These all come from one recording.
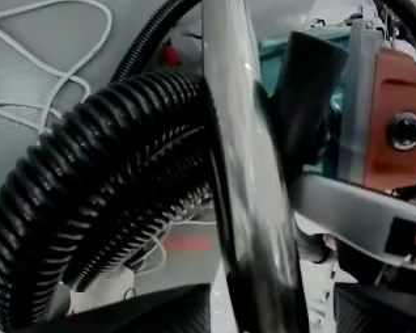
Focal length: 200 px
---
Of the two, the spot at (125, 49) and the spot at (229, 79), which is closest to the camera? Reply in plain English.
Pretty sure it's the spot at (229, 79).
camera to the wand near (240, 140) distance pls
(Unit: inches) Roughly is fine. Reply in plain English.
Looks like 4 inches.
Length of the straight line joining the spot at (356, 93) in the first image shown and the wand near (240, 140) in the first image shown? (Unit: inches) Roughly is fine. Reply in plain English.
6 inches or so.
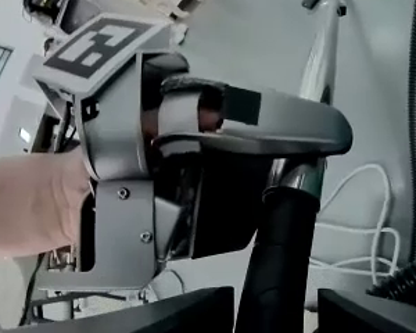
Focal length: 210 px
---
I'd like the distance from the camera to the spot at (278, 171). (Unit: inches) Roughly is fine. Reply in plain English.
About 5 inches.
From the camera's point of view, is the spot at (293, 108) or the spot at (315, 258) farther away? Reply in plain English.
Farther: the spot at (315, 258)
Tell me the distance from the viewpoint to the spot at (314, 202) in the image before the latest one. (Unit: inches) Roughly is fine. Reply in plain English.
Maybe 4 inches.
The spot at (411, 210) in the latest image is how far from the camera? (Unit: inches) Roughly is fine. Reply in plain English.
Close to 9 inches.
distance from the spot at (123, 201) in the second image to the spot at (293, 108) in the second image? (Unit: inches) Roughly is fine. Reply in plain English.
Approximately 4 inches.
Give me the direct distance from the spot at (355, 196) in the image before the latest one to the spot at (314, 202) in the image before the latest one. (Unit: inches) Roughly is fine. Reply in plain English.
My estimate is 1 inch.
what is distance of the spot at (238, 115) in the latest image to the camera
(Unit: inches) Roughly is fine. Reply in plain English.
The depth is 5 inches.
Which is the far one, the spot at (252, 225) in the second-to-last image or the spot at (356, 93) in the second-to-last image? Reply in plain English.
That's the spot at (356, 93) in the second-to-last image.
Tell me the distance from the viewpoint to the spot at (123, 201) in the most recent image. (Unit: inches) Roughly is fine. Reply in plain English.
Roughly 5 inches from the viewpoint.
